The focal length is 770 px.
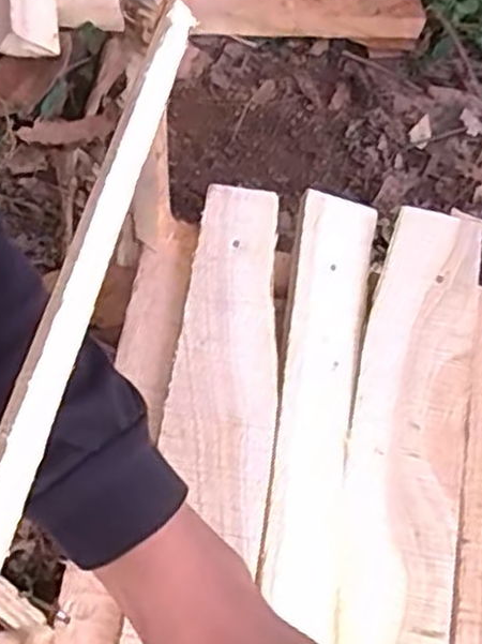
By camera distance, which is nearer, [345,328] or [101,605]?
[101,605]

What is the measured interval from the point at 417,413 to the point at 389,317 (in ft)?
0.212

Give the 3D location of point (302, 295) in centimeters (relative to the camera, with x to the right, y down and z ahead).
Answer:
(4.1, -1.9, 51.9)

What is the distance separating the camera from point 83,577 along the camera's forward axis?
44.6 centimetres

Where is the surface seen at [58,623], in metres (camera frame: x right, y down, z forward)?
(-0.100, 0.162, 0.442)

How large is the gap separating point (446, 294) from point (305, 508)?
169mm

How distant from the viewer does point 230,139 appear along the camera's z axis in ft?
2.233

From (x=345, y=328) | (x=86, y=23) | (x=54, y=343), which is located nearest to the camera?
(x=54, y=343)

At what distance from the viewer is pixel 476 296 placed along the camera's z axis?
0.521 meters

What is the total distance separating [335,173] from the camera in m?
0.670

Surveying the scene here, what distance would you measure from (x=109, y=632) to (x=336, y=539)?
0.135 metres

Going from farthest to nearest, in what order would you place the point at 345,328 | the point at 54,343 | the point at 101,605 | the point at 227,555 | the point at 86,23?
the point at 86,23 > the point at 345,328 > the point at 101,605 > the point at 227,555 > the point at 54,343

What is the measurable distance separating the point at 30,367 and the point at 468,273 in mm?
349

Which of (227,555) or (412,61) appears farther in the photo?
(412,61)

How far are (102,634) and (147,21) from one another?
323mm

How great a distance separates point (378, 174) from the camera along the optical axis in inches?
26.32

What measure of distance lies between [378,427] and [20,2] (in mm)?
444

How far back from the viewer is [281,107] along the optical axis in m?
0.691

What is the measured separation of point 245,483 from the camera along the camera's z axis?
0.469 m

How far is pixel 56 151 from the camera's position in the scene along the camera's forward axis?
63.5cm

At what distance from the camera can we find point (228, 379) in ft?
1.601

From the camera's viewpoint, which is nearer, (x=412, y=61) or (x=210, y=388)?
(x=210, y=388)

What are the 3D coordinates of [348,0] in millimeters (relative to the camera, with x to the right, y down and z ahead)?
(101, -299, 693)
